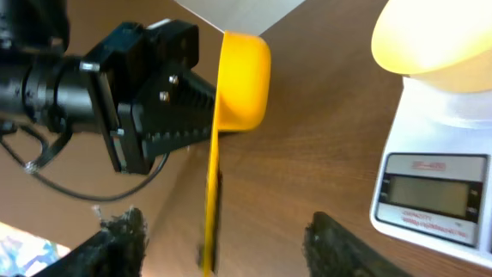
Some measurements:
The forward offset of the yellow scoop seen at (244, 65) from the gripper's fingertips along the gripper's axis is 8.4 cm.
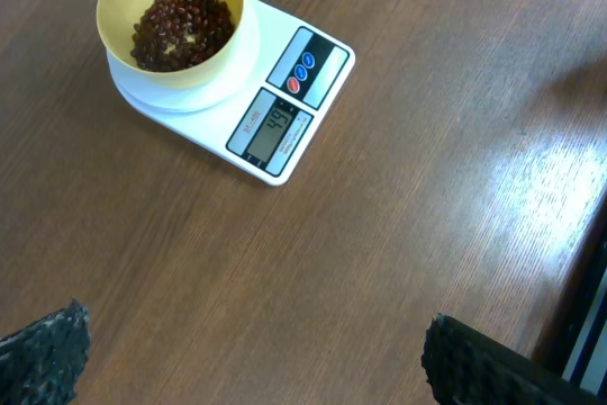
The forward offset of the white scale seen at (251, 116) from the gripper's fingertips along the gripper's axis is 26.1 cm.
